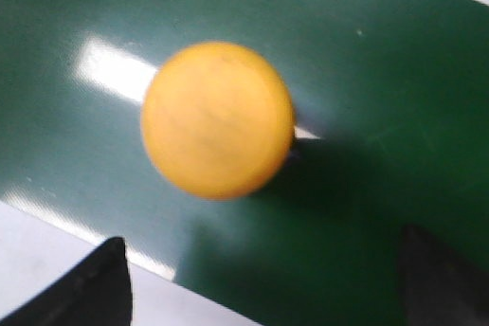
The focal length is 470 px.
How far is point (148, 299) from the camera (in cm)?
25.2
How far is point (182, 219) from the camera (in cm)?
18.6
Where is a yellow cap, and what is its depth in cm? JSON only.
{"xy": [218, 120], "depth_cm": 9.7}
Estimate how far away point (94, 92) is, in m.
0.191
